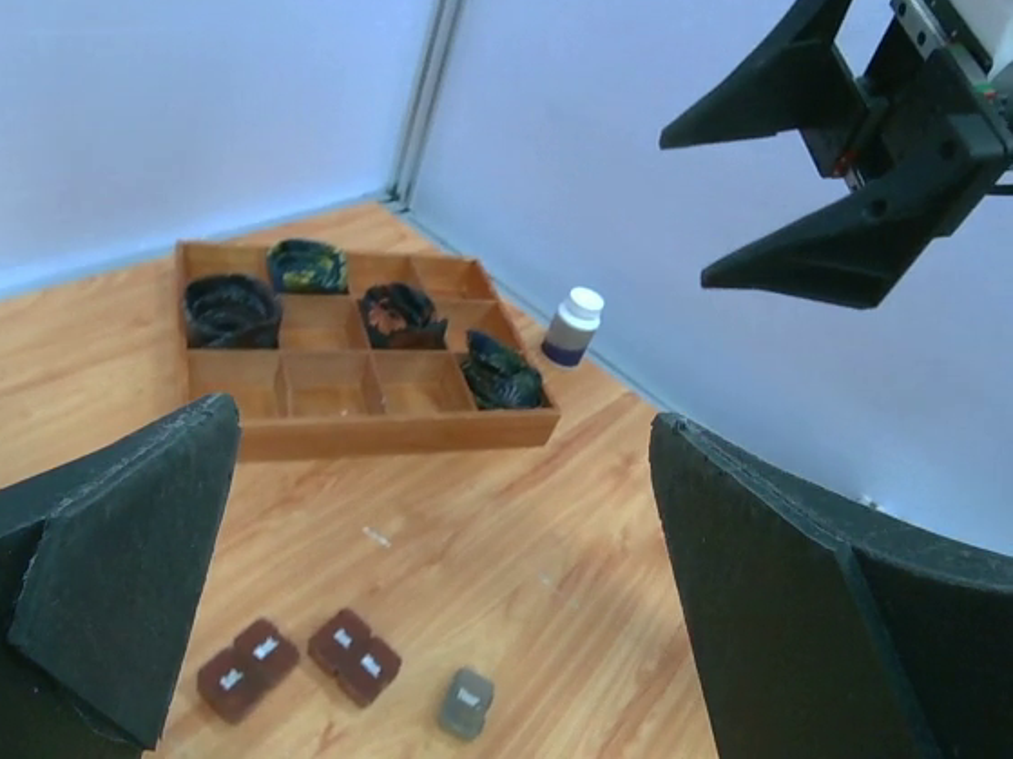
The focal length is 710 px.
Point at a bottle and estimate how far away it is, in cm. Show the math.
Position in the image: (575, 323)
Endpoints: (556, 360), (591, 291)
Apparent size = sqrt((591 - 556)**2 + (360 - 291)**2) = 77 px
True size ~ 8.9 cm
Depth = focal length * true size / apparent size = 710 * 8.9 / 77 = 82.1 cm
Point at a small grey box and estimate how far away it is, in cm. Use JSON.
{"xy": [466, 703], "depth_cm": 46.6}
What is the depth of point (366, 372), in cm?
68.2
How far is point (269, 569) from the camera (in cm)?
52.8
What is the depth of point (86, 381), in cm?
61.9
